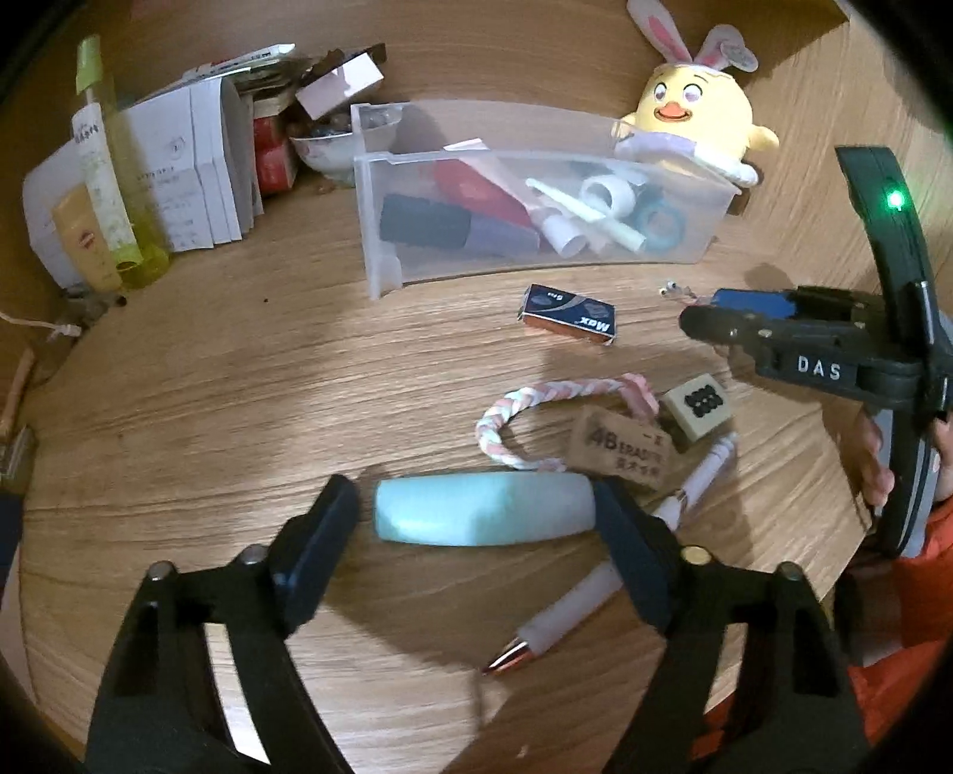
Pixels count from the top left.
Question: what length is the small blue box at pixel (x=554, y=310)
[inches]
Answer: Approx. 1.9 in

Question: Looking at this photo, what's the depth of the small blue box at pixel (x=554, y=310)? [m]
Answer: Approx. 0.178 m

